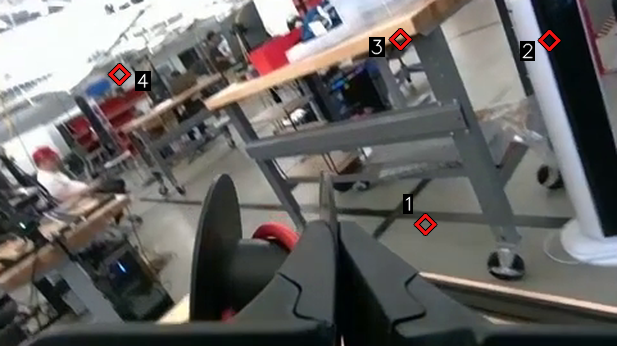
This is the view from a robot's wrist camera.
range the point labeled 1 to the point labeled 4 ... 4.4 meters
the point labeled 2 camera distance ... 1.2 meters
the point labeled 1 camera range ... 2.1 meters
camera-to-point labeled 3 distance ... 1.1 meters
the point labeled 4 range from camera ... 5.0 meters
